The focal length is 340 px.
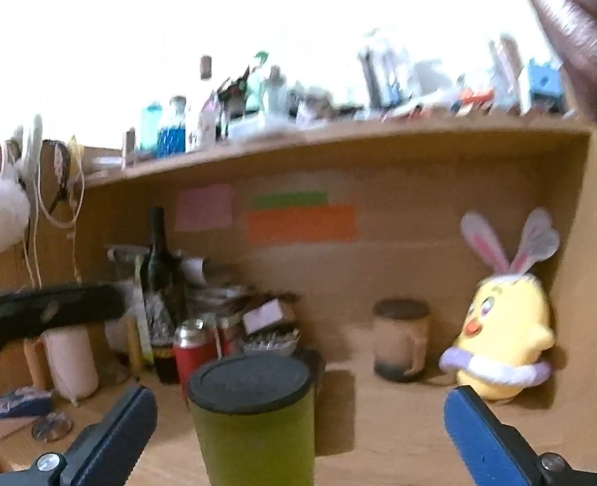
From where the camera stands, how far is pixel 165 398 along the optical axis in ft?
1.542

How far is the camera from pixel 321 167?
0.567 metres

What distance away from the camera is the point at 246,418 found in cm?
13.2

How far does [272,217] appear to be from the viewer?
63.8 centimetres

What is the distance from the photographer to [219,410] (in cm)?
13.3

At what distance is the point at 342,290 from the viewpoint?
23.67 inches

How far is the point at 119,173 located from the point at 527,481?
573mm

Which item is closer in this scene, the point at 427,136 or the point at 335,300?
the point at 427,136

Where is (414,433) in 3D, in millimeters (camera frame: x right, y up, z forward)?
(146, -231, 357)

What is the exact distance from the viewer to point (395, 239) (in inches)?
22.12

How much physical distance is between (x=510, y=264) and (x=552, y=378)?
0.200 m

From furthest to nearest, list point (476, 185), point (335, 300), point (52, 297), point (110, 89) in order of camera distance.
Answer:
point (110, 89), point (335, 300), point (476, 185), point (52, 297)

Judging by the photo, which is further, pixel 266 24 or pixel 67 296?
pixel 266 24

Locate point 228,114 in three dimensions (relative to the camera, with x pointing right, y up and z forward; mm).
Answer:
(-112, 212, 521)

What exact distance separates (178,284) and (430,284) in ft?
1.379

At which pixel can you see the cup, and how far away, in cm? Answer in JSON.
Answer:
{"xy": [259, 471], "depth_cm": 13.5}

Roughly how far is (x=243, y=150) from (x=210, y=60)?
0.206m

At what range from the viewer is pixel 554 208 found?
0.388 m
